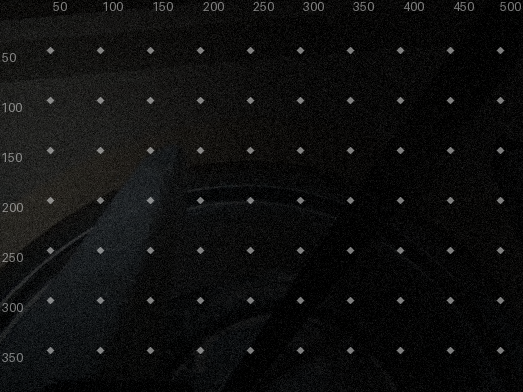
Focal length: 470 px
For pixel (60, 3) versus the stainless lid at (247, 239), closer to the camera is the stainless lid at (247, 239).
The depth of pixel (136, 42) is 9.1in.
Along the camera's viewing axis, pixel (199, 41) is 9.1in out.
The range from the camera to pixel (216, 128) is 8.6in.
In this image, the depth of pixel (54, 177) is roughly 8.6in.
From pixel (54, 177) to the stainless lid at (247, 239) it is 3.7in.
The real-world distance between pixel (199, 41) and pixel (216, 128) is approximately 1.8in.
